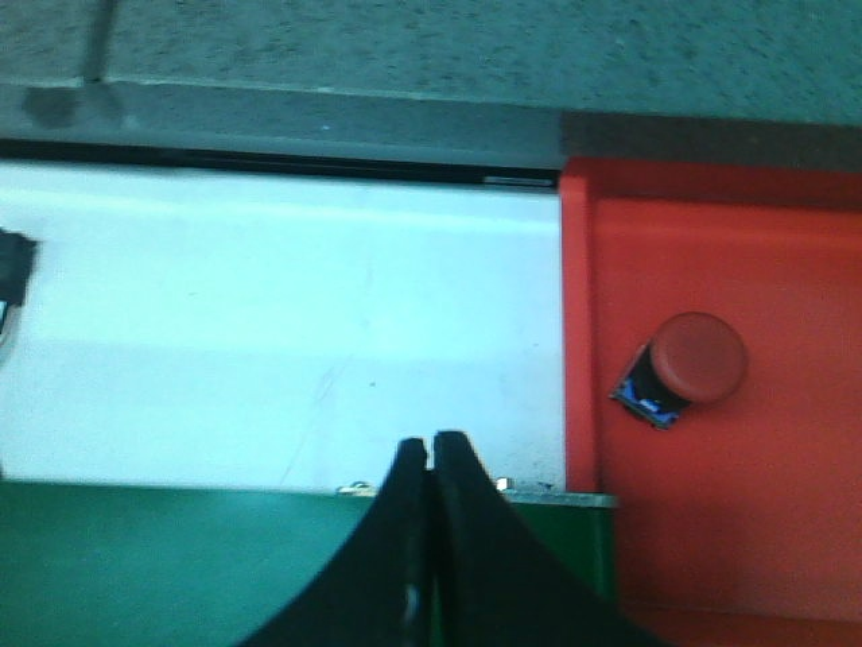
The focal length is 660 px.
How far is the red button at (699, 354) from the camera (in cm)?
28.4
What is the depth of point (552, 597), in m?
0.068
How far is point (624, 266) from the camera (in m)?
0.366
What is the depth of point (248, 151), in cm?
37.2
